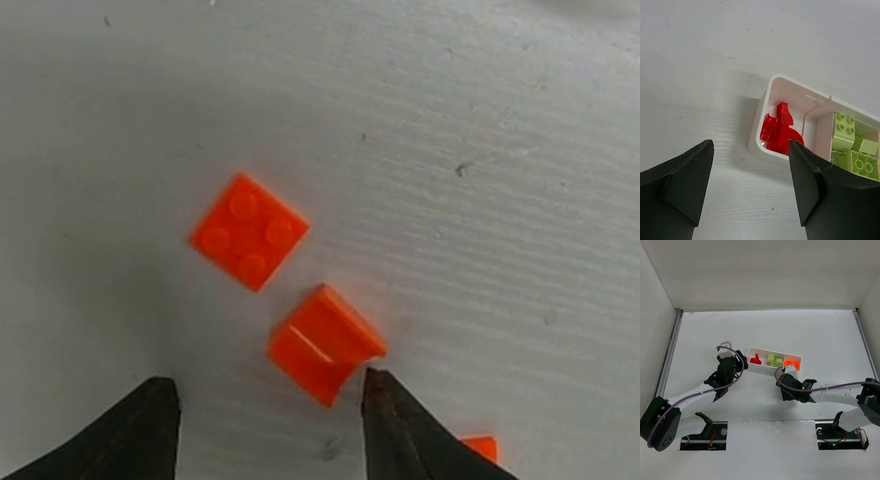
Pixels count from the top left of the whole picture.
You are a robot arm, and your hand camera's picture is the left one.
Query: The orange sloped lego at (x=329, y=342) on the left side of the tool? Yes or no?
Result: No
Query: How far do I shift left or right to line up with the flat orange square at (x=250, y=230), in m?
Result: Left by 0.003 m
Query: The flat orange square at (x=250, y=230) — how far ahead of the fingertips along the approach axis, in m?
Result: Roughly 0.018 m
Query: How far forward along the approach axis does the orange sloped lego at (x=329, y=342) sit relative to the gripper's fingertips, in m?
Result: Roughly 0.005 m
